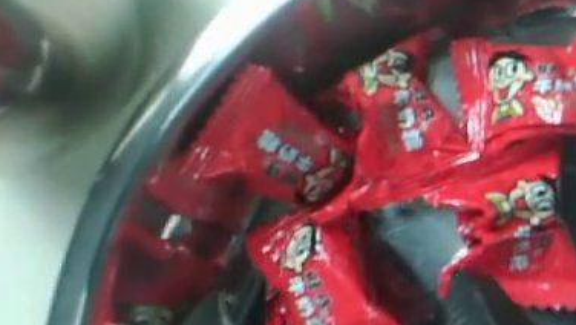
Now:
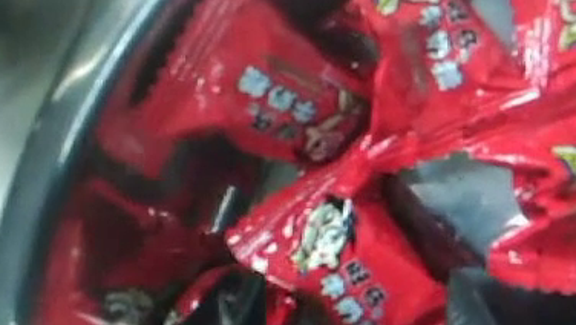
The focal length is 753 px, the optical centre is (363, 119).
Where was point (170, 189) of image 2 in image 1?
[197, 223]
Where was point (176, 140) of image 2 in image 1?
[208, 182]
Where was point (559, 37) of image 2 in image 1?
[492, 114]
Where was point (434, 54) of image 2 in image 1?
[403, 124]
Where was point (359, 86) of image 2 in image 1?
[345, 146]
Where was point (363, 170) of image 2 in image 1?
[346, 208]
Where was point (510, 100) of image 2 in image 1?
[458, 159]
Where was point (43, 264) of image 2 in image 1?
[95, 281]
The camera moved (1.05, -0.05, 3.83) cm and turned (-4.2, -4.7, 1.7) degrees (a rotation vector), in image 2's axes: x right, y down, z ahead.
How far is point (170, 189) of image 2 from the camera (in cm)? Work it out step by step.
Same point in image 1: (197, 223)
Lens distortion: small
Corrected for the turn = (197, 223) rotated by (4.2, 4.7, -1.7) degrees = (264, 170)
Parallax in x = 264 − 170 = 94 px
Pixels from centre = 264 − 363 = -99 px
Depth = (focal length × move right − pixels from centre × move ahead) / parallax = (753 × 1.05 − (-99) × 3.83) / 94 = (790.65 − (-379.17)) / 94 = 1169.82 / 94 = 12.4 cm
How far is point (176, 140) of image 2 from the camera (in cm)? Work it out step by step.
Same point in image 1: (208, 182)
Lens distortion: small
Corrected for the turn = (208, 182) rotated by (4.2, 4.7, -1.7) degrees = (273, 130)
Parallax in x = 273 − 176 = 97 px
Pixels from centre = 273 − 363 = -90 px
Depth = (focal length × move right − pixels from centre × move ahead) / parallax = (753 × 1.05 − (-90) × 3.83) / 97 = (790.65 − (-344.7)) / 97 = 1135.35 / 97 = 11.7 cm
